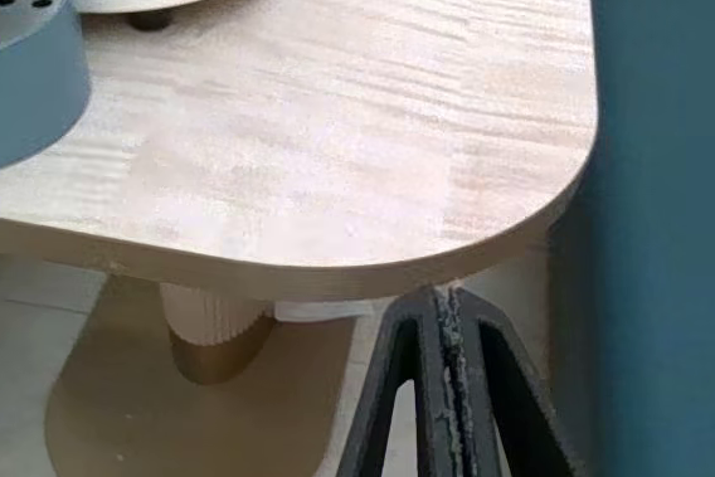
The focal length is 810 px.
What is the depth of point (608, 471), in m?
0.65
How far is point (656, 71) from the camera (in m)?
0.97
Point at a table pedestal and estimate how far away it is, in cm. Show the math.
Position in the image: (181, 456)
Opposite edges: (52, 390), (327, 441)
Size in the image = sqrt((327 - 52)**2 + (441 - 390)**2) = 280 px
Real size ~ 39.4 cm
Depth = focal length * real size / size in the image = 810 * 39.4 / 280 = 114.0 cm
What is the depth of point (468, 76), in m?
0.39
